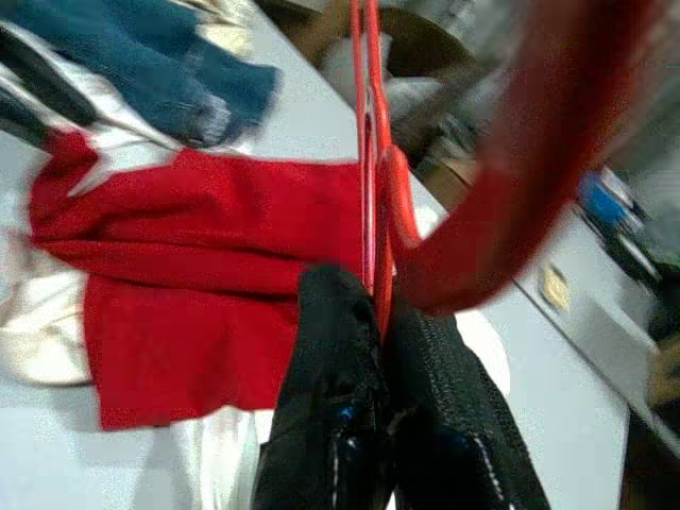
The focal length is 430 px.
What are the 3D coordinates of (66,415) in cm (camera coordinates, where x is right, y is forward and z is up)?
(-15.7, 25.2, -9.6)

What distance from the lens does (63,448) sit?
24.1cm

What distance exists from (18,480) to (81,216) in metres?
0.153

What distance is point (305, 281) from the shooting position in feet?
0.267

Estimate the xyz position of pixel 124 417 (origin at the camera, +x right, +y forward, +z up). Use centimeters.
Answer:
(-12.3, 25.1, -9.6)

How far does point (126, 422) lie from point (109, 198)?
5.60 inches

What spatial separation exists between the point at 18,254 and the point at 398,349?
0.315m

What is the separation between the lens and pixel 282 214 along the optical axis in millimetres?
298

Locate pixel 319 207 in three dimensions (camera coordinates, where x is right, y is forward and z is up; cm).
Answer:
(-1.2, 31.0, 3.1)

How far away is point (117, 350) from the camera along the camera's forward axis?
26.0 centimetres

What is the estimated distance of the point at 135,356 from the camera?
0.261m

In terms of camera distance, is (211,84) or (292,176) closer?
(292,176)

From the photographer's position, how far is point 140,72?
0.443 metres

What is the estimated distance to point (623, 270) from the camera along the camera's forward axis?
1081 millimetres

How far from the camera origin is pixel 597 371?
658 mm

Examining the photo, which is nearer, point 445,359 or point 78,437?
point 445,359

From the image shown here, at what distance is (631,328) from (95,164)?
96.3 cm

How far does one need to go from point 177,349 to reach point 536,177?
0.862 feet

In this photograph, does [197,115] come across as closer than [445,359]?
No

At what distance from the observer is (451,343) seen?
0.222 ft

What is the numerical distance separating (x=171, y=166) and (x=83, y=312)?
4.50 inches

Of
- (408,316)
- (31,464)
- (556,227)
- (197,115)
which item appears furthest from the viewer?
(197,115)

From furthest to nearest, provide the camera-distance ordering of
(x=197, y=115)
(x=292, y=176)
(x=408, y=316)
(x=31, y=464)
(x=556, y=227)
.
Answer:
(x=197, y=115), (x=292, y=176), (x=31, y=464), (x=408, y=316), (x=556, y=227)
